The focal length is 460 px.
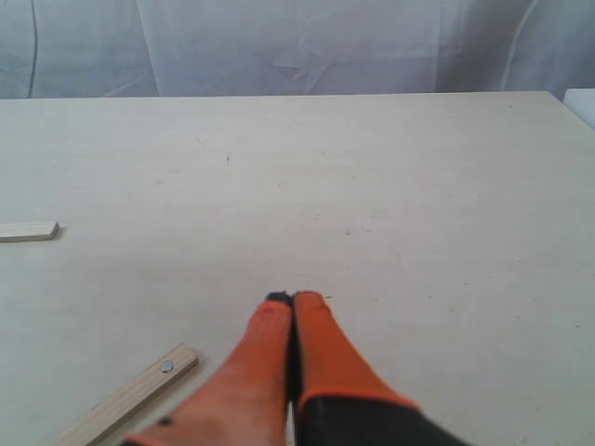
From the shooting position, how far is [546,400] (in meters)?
0.28

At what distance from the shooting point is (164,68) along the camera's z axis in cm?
77.9

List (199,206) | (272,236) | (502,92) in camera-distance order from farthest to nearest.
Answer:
(502,92), (199,206), (272,236)

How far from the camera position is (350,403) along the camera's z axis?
70mm

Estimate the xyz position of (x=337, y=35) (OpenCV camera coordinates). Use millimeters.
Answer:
(66, -264, 721)

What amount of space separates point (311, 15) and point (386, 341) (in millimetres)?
548

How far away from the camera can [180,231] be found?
0.42 metres

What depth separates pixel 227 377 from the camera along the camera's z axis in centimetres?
7.6

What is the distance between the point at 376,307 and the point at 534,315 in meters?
0.11

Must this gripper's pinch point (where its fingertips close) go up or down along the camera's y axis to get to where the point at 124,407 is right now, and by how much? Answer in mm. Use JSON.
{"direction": "down", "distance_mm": 92}

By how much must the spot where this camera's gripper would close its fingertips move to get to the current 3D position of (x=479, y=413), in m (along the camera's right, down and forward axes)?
(0.110, 0.093, 0.157)

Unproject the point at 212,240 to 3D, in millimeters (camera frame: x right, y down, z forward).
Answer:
(-75, 33, 410)

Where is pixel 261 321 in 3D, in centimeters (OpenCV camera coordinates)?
(-0.7, 2.5, 9.8)

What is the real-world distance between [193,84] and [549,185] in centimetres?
57.1

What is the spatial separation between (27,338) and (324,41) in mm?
583

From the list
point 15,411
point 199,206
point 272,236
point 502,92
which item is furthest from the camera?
point 502,92

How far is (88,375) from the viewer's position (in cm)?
30.4

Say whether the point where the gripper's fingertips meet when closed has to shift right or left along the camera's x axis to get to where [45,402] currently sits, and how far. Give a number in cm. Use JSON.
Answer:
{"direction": "left", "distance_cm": 15.6}

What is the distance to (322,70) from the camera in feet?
2.48

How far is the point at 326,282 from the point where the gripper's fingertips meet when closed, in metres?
0.25

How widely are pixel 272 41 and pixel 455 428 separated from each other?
24.49 inches

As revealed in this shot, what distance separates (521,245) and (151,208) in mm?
341

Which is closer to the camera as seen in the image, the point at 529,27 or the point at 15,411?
the point at 15,411

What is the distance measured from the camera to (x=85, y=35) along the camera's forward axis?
0.76 m

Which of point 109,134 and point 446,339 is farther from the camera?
point 109,134

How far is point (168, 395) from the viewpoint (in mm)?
291

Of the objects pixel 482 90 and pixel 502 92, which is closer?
pixel 502 92
